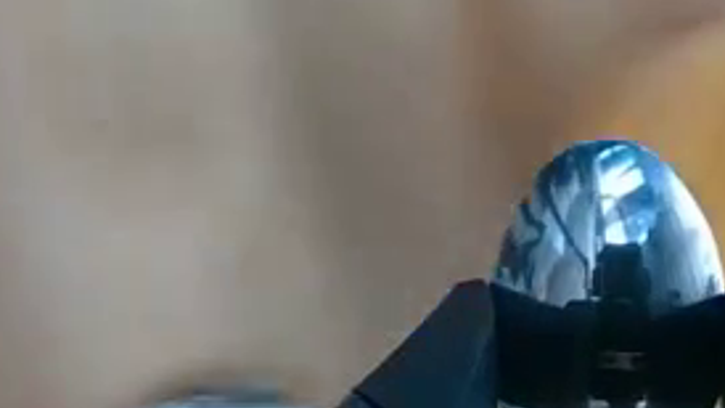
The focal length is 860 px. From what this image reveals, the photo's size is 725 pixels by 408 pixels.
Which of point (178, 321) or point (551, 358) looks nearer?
point (551, 358)

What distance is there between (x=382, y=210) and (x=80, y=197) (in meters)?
0.06

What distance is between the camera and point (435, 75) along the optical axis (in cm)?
19.9

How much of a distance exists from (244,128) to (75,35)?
0.125 feet

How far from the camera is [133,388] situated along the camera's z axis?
212 millimetres

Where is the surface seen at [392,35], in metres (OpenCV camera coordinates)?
(0.008, -0.038, 0.196)

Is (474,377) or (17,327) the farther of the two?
(17,327)

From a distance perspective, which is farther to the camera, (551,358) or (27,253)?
(27,253)

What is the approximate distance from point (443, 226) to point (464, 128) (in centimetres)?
2.4

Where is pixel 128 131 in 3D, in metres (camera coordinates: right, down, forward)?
(-0.048, -0.016, 0.198)

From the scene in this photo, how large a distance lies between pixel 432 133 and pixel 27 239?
0.293 feet

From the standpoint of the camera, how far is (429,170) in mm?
205

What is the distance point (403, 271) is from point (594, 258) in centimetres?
11.8

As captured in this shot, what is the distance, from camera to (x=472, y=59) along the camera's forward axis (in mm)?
199

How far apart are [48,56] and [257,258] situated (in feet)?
0.20

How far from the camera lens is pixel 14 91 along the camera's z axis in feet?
0.64

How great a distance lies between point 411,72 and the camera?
0.652 ft

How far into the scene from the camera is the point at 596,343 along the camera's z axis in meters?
0.09

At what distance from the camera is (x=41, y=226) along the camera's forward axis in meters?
0.20

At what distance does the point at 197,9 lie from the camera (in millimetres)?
193

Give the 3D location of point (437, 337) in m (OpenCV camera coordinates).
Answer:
(0.008, 0.013, 0.087)
